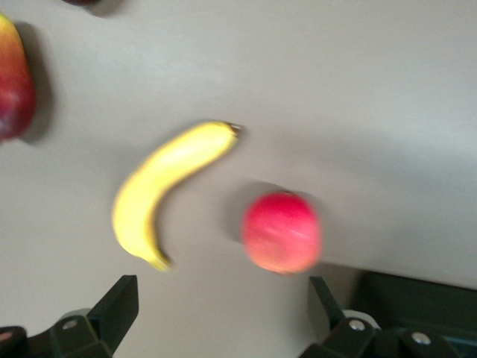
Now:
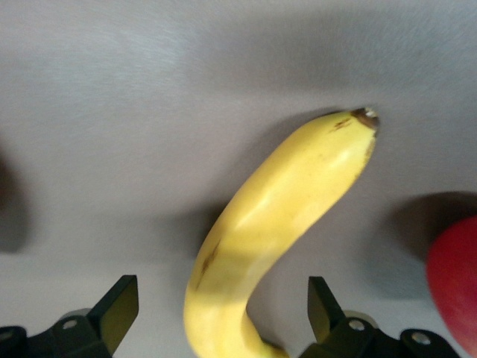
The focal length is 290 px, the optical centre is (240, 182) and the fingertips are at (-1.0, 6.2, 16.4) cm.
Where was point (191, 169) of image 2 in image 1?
[148, 128]
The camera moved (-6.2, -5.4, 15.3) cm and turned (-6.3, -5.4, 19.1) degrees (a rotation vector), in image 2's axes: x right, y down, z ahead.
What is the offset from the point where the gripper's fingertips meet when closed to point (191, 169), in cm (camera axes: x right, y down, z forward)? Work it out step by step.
Same point in image 1: (148, 128)
Lens distortion: small
Corrected for the turn = (148, 128) rotated by (6.3, 5.4, -19.1) degrees = (158, 126)
Shift in y = 126 - 169 = -43 px
Pixels from centre = 126 - 182 = -56 px
Depth = (focal length × move down - pixels from centre × move ahead) / shift = (290 × (-5.4) - (-56) × 15.3) / (-43) = (-1566 - (-856.8)) / (-43) = -709.2 / (-43) = 16.5 cm
Right of the camera = (x - centre x) × depth / focal length = (191 - 240) × 16.5 / 290 = -2.8 cm
Down from the camera = (y - centre y) × depth / focal length = (169 - 182) × 16.5 / 290 = -0.7 cm
From the fingertips = (right, down, depth) - fingertips = (-2.8, -0.7, 16.5) - (-1.0, 6.2, 16.4) = (-1.8, -6.9, 0.1) cm
If I closed now, would that point be between the fingertips? no
